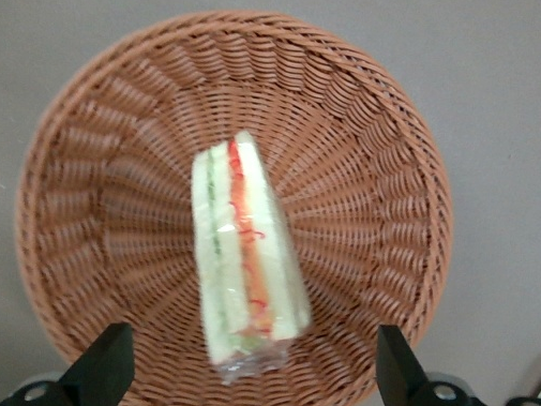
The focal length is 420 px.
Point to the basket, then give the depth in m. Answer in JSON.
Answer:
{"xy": [104, 151], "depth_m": 0.311}

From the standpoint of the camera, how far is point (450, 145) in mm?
324

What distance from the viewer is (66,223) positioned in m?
0.305

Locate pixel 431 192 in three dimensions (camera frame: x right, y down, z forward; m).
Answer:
(0.106, -0.007, 0.268)

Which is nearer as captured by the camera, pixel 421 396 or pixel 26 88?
pixel 421 396

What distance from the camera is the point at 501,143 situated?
0.323 metres

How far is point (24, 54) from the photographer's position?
12.74 inches

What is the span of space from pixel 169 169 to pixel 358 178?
0.467 ft

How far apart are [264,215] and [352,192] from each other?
0.314 ft

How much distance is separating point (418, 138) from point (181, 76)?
0.560 ft

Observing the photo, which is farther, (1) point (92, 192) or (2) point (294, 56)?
(1) point (92, 192)

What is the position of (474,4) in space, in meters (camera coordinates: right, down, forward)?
(0.158, -0.154, 0.312)

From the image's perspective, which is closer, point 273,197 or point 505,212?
point 273,197

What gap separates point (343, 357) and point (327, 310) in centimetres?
3.7

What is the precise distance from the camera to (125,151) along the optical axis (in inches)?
12.48

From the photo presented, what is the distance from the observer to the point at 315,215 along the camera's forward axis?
31.3cm

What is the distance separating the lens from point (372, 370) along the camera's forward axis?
0.933 feet

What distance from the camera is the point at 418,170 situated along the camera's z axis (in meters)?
0.274
